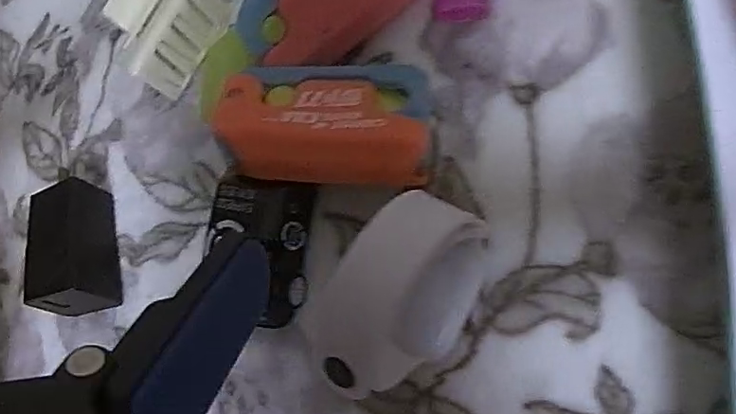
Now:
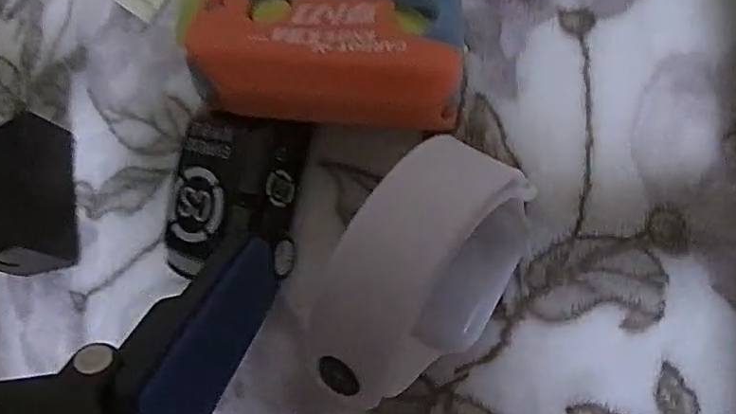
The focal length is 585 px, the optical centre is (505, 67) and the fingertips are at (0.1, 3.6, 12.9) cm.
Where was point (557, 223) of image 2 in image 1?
[511, 255]
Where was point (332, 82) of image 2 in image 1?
[330, 152]
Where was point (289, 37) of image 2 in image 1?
[295, 118]
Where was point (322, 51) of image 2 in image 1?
[321, 128]
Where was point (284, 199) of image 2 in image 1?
[297, 244]
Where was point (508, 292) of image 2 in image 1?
[474, 312]
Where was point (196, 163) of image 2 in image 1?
[226, 217]
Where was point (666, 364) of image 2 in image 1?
[604, 367]
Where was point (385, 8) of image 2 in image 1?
[369, 91]
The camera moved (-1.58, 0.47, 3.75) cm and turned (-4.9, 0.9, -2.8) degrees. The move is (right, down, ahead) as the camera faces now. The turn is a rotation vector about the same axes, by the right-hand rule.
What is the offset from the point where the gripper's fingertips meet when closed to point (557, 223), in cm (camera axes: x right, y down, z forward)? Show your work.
Same point in image 1: (511, 255)
Lens distortion: small
Without the rotation = (511, 255) rotated by (4.9, -0.9, 2.8) degrees = (494, 201)
Parallax in x = 494 − 557 = -63 px
Pixels from centre = 494 − 505 = -11 px
Depth = (focal length × move right − pixels from centre × move ahead) / parallax = (585 × (-1.58) − (-11) × 3.75) / (-63) = (-924.3 − (-41.25)) / (-63) = -883.05 / (-63) = 14.0 cm
Right of the camera = (x − centre x) × depth / focal length = (557 − 505) × 14.0 / 585 = 1.2 cm
Down from the camera = (y − centre y) × depth / focal length = (223 − 67) × 14.0 / 585 = 3.7 cm
Offset = (right, down, depth) − fingertips = (1.2, 3.7, 14.0) − (0.1, 3.6, 12.9) = (1.1, 0.1, 1.1) cm
Between the fingers? maybe
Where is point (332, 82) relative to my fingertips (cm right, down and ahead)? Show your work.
Same point in image 1: (330, 152)
Lens distortion: too large to triangulate
Depth ≈ 12.8 cm
Right of the camera = (x − centre x) × depth / focal length = (332 − 505) × 12.8 / 585 = -3.8 cm
Down from the camera = (y − centre y) × depth / focal length = (82 − 67) × 12.8 / 585 = 0.3 cm
Offset = (right, down, depth) − fingertips = (-3.8, 0.3, 12.8) − (0.1, 3.6, 12.9) = (-3.9, -3.3, -0.1) cm
Between the fingers? no
